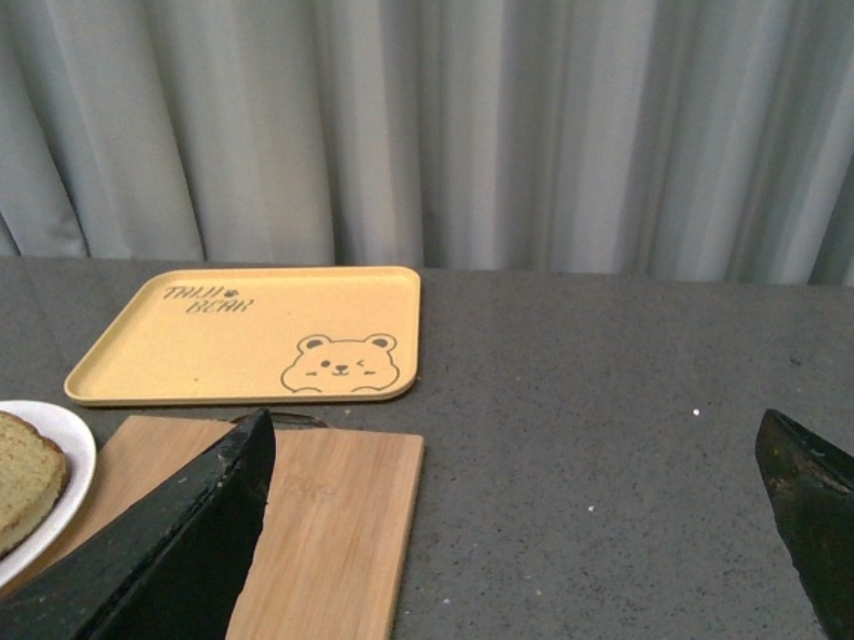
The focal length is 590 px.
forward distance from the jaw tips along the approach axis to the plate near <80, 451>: 24 centimetres
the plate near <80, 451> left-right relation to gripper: left
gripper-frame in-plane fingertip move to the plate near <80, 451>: left by 29 centimetres, down by 25 centimetres
